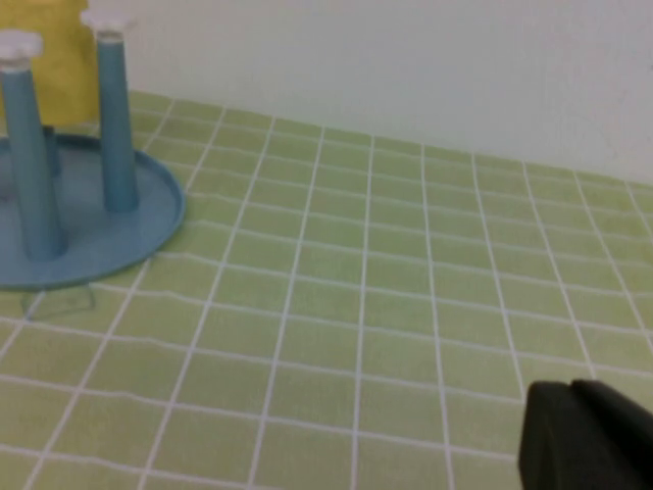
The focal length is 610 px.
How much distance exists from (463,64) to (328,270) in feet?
0.841

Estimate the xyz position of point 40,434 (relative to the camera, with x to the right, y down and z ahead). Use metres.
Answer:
(-0.134, 0.087, 0.298)

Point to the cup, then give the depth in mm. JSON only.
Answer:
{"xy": [61, 52], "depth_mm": 385}

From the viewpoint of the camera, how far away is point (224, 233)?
45.0cm

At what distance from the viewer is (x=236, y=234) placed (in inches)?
17.75

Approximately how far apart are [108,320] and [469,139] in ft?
1.284

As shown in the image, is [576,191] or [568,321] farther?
[576,191]

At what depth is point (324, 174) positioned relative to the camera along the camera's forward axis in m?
0.539

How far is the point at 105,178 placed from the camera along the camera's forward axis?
17.23 inches

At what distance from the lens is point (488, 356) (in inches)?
15.17

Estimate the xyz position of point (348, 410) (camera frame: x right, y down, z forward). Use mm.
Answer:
(16, 86, 336)

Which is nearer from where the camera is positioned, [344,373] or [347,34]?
[344,373]

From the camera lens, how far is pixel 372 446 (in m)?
0.321

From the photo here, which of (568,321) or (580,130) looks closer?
(568,321)

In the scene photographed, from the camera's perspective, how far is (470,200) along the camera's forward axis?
1.759ft

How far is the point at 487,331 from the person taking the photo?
40.4cm

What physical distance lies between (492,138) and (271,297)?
12.38 inches

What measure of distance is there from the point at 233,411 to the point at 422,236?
22.4 centimetres
